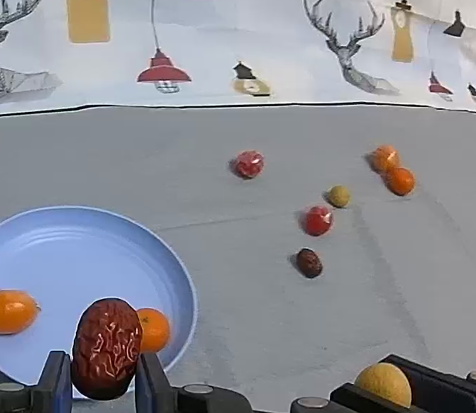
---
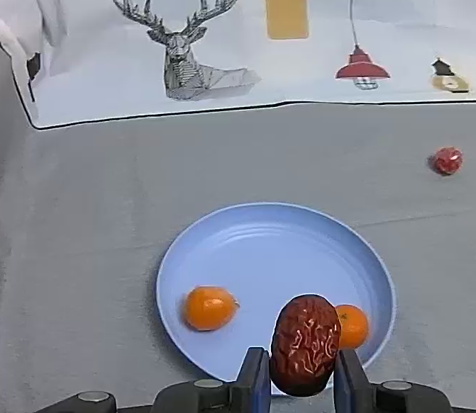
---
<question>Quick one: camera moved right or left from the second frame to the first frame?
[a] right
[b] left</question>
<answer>[a]</answer>
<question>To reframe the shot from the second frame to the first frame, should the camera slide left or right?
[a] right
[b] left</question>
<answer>[a]</answer>
